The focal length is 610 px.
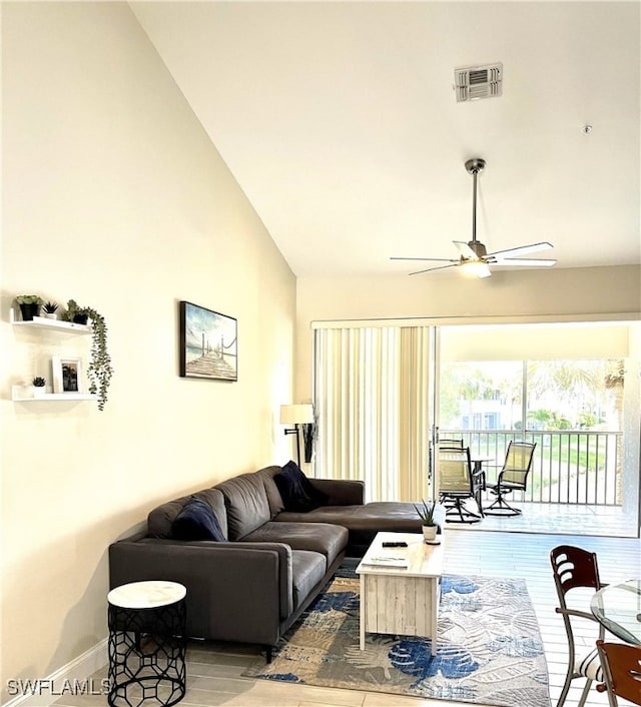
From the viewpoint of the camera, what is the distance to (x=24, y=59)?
9.28 feet

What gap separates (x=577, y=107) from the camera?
4.11 metres

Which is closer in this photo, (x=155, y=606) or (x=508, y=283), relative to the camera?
(x=155, y=606)

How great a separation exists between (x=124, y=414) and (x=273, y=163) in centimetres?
258

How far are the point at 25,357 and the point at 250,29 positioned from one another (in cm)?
250

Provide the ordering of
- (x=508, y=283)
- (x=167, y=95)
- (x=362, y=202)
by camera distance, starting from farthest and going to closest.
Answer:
(x=508, y=283) → (x=362, y=202) → (x=167, y=95)

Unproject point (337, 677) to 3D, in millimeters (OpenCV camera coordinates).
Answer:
(85, 1669, 3137)

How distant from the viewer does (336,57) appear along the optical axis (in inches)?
157

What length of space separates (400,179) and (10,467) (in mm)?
3748

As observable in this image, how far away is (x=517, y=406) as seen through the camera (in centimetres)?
882

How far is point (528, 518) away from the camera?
7.49 metres

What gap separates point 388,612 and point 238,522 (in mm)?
1321

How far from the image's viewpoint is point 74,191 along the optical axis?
125 inches

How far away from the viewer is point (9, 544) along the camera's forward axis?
8.73ft

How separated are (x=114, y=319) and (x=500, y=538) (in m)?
4.63

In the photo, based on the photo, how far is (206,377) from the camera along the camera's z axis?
463 centimetres

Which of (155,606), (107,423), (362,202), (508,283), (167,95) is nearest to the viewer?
(155,606)

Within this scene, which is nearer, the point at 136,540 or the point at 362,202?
the point at 136,540

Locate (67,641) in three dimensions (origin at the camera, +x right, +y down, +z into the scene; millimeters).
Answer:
(-1256, 1430, 3025)

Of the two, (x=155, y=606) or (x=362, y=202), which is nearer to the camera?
(x=155, y=606)

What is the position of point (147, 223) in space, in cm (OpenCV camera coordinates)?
(-110, -83, 388)

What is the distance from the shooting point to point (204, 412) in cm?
465

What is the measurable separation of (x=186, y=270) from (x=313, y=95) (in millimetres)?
1540
